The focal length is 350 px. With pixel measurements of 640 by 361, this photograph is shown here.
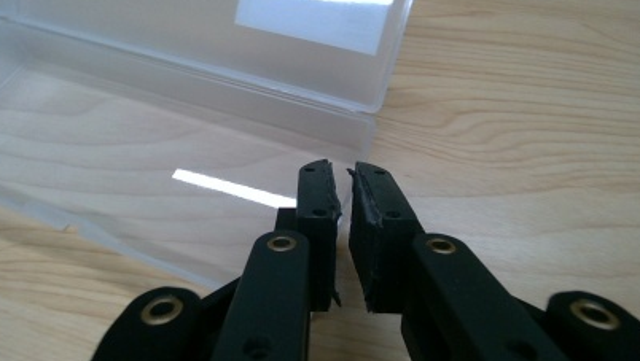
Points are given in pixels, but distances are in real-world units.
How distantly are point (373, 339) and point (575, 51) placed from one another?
162 mm

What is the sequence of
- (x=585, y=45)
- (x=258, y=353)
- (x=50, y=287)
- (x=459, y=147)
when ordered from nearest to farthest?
(x=258, y=353) → (x=50, y=287) → (x=459, y=147) → (x=585, y=45)

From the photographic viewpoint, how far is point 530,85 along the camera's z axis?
15.5 centimetres

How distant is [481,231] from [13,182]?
0.178 m

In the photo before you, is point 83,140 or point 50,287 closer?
point 50,287

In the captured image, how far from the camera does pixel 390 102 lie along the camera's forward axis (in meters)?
0.150

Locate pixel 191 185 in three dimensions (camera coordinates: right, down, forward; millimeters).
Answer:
(-49, 2, 131)

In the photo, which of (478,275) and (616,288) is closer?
(478,275)

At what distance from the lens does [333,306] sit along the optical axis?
11.1 centimetres

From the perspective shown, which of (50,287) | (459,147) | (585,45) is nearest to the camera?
(50,287)

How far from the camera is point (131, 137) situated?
141 mm

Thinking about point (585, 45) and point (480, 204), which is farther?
point (585, 45)

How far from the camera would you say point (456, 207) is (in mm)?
127

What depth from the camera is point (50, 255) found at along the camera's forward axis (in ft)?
0.388

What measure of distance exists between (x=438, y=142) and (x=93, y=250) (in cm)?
13.6

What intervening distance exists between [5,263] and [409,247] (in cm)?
13.6

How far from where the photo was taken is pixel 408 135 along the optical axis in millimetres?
142

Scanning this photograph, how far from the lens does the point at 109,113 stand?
0.147 meters

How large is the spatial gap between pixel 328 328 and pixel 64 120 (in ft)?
0.458

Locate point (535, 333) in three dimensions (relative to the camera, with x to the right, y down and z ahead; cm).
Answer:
(3.2, 2.3, 5.2)

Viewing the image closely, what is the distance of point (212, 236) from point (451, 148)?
9.8 centimetres

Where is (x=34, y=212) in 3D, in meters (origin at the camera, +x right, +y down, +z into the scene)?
(-0.107, 0.012, 0.126)

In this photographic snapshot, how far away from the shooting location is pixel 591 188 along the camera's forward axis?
0.131 m
